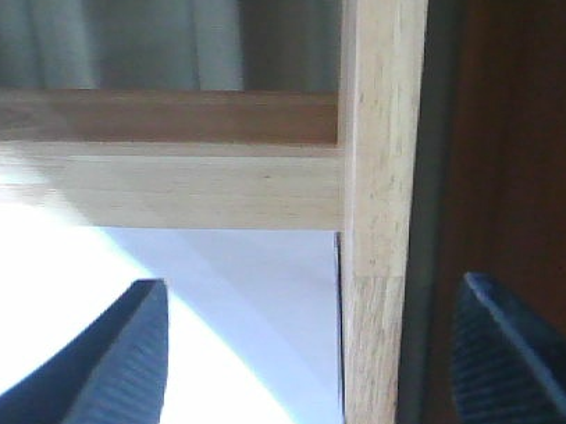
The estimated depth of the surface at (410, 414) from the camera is 20.8 cm.
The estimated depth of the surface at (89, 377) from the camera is 8.8 cm.
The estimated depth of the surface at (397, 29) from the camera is 12.8 cm.
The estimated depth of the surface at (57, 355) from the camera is 9.6 cm.
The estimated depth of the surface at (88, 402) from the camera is 8.5 cm.
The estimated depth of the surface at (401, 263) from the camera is 16.5 cm.
